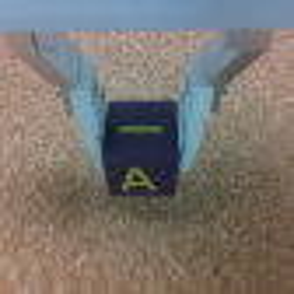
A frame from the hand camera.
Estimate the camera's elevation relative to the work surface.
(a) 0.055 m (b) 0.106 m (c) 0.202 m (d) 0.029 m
c
